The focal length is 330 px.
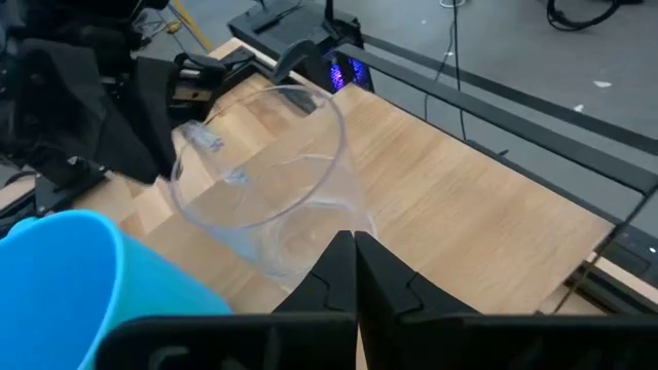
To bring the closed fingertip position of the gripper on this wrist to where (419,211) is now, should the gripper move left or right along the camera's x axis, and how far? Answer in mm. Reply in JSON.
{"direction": "right", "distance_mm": 44}

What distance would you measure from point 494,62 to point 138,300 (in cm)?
198.8

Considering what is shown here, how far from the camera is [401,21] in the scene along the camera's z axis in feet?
7.215

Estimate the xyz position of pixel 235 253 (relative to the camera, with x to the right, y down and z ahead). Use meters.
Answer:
(-0.058, 0.042, 0.215)

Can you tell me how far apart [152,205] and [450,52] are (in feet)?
6.027

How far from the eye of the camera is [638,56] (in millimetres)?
1482

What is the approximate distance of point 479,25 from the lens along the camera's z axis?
1946 millimetres

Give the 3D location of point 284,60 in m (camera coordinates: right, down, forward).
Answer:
(-0.072, -0.218, 0.567)

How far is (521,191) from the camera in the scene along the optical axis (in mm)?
187

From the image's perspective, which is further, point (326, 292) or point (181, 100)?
point (181, 100)

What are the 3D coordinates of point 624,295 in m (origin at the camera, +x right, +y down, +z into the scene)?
(0.228, 0.082, 0.253)

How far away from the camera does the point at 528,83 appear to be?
1.566 meters

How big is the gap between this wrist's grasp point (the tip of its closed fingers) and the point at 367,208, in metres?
0.101

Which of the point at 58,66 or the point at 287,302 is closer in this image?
the point at 287,302

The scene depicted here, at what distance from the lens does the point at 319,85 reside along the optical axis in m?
0.586

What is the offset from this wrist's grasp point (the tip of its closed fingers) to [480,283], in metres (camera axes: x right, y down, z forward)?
(0.065, 0.028, 0.054)

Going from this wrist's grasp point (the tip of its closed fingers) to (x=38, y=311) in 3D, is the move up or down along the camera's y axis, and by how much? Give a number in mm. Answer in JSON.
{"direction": "down", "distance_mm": 31}

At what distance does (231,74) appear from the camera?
635 millimetres

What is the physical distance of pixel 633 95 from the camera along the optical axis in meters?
1.370

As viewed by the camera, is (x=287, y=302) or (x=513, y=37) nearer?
(x=287, y=302)

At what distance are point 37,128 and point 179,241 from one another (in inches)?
4.08

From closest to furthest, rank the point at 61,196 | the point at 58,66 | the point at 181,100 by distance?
1. the point at 58,66
2. the point at 181,100
3. the point at 61,196

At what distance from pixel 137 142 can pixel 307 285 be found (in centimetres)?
15.5

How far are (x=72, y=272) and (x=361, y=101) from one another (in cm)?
21.9

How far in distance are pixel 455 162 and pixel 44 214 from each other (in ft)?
2.031

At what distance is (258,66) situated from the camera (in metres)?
0.629

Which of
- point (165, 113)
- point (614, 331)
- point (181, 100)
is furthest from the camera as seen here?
point (181, 100)
